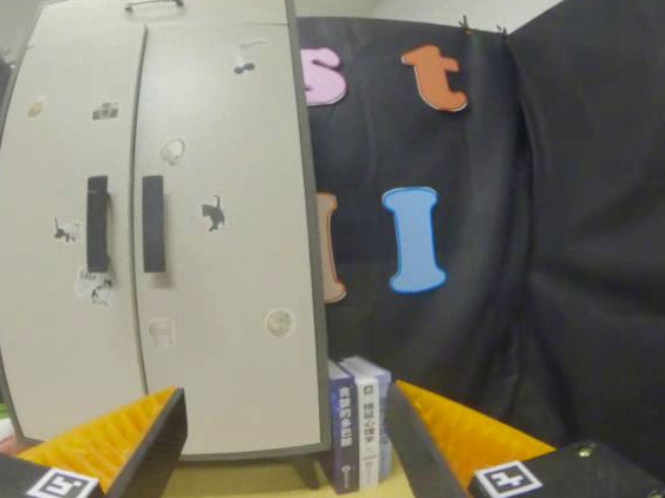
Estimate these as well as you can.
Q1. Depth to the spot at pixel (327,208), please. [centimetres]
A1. Looks like 97.1 centimetres.

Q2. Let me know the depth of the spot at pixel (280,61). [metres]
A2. Approximately 0.561 metres.

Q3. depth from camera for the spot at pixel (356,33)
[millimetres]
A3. 1057 millimetres from the camera.

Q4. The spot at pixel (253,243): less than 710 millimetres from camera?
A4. yes

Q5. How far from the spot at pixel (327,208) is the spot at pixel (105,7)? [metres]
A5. approx 0.758 metres

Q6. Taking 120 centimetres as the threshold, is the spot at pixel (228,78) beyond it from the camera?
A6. no

